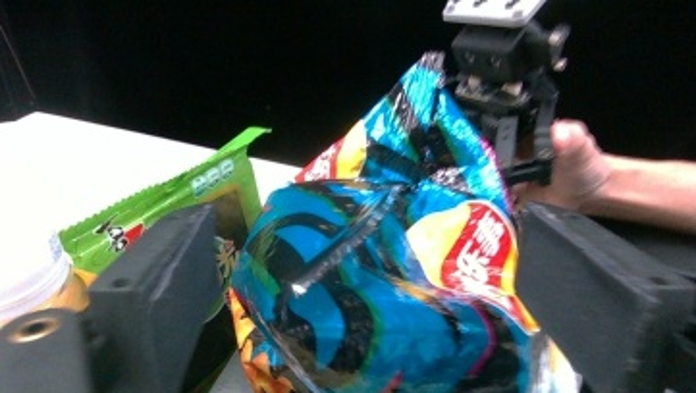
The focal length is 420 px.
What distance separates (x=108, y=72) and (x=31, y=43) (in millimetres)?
212

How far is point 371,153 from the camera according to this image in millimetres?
160

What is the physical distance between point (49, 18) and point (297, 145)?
83.8cm

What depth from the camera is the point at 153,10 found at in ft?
3.793

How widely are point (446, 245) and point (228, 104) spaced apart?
125.4 centimetres

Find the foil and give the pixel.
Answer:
[380, 288]

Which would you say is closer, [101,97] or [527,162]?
[527,162]

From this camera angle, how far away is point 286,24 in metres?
1.118

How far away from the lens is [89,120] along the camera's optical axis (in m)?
1.392

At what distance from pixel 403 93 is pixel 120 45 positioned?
1350 millimetres

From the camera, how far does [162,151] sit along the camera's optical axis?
0.466 meters

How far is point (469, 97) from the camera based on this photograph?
0.283 metres

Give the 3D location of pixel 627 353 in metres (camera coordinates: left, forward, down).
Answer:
(-0.044, 0.068, 0.025)

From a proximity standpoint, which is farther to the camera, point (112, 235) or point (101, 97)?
point (101, 97)

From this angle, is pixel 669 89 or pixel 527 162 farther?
pixel 669 89

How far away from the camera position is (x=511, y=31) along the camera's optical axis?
255 millimetres

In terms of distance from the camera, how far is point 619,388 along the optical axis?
0.229ft

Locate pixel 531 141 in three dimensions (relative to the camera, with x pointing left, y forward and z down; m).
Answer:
(-0.113, 0.265, -0.034)
